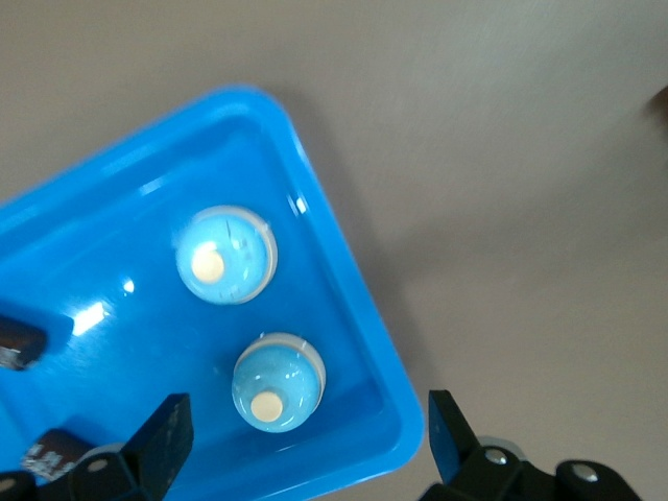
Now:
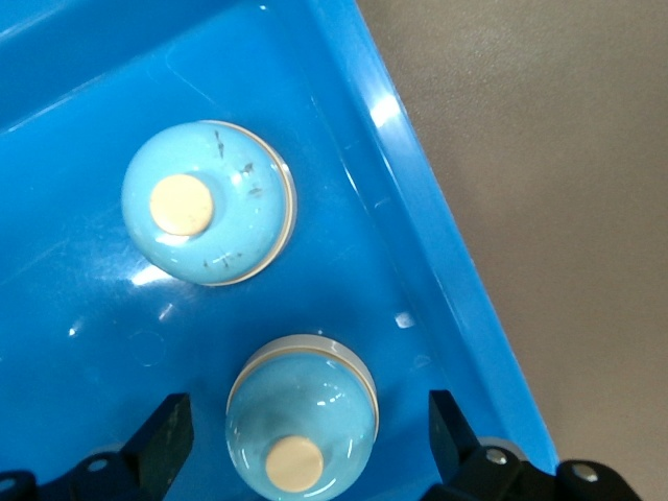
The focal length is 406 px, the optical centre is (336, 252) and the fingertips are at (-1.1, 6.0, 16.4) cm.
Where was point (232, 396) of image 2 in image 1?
[236, 367]
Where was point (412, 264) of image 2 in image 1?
[340, 295]
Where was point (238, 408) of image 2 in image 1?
[239, 375]
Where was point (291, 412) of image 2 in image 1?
[267, 379]
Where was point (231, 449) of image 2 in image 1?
[234, 398]
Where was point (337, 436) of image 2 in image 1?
[293, 393]
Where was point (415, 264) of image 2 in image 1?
[341, 296]
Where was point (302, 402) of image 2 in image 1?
[273, 373]
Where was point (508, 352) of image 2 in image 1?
[395, 354]
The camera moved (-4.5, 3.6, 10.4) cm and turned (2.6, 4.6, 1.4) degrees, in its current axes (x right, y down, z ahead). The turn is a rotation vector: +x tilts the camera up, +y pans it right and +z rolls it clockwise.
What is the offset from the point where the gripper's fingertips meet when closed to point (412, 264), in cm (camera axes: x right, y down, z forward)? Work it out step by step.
In image 1: (340, 295)
Lens distortion: small
With the camera's turn undone = (340, 295) rotated by (-2.6, -4.6, -1.4) degrees = (309, 314)
Disparity in x = 309 − 412 = -103 px
Pixels from centre = 309 − 336 = -27 px
Depth = (focal length × move right − pixels from centre × move ahead) / disparity = (406 × (-4.5) − (-27) × 10.4) / (-103) = (-1827 − (-280.8)) / (-103) = -1546.2 / (-103) = 15.0 cm
Right of the camera = (x − centre x) × depth / focal length = (412 − 336) × 15.0 / 406 = 2.8 cm
Down from the camera = (y − centre y) × depth / focal length = (264 − 252) × 15.0 / 406 = 0.4 cm
From the fingertips = (right, down, depth) − fingertips = (2.8, 0.4, 15.0) − (-1.1, 6.0, 16.4) = (3.9, -5.6, -1.4) cm
Would the fingertips close on that exact spot? no
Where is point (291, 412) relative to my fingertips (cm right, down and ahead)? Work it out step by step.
In image 1: (267, 379)
Lens distortion: small
With the camera's turn undone = (267, 379) rotated by (-2.6, -4.6, -1.4) degrees = (235, 404)
Disparity in x = 235 − 291 = -56 px
Pixels from centre = 235 − 336 = -101 px
Depth = (focal length × move right − pixels from centre × move ahead) / disparity = (406 × (-4.5) − (-101) × 10.4) / (-56) = (-1827 − (-1050.4)) / (-56) = -776.6 / (-56) = 13.9 cm
Right of the camera = (x − centre x) × depth / focal length = (291 − 336) × 13.9 / 406 = -1.5 cm
Down from the camera = (y − centre y) × depth / focal length = (412 − 252) × 13.9 / 406 = 5.5 cm
From the fingertips = (right, down, depth) − fingertips = (-1.5, 5.5, 13.9) − (-1.1, 6.0, 16.4) = (-0.4, -0.5, -2.5) cm
Would the fingertips close on that exact spot? yes
